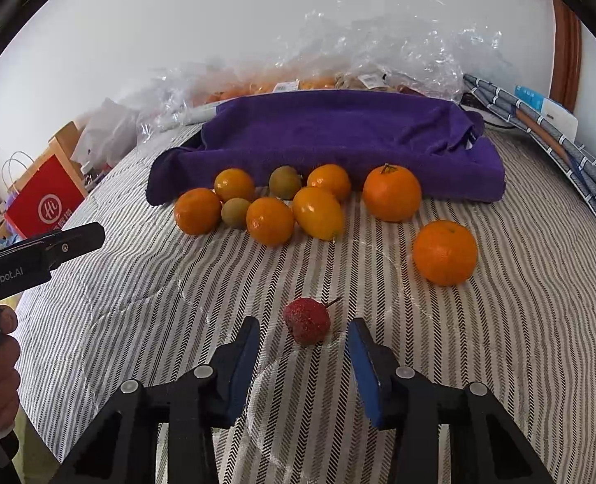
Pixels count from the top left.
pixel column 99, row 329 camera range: 145 mm
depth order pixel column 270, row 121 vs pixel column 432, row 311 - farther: pixel column 270, row 121
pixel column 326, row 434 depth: 91 mm
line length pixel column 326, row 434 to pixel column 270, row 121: 367 mm
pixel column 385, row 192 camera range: 161 mm
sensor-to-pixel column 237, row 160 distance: 218 mm
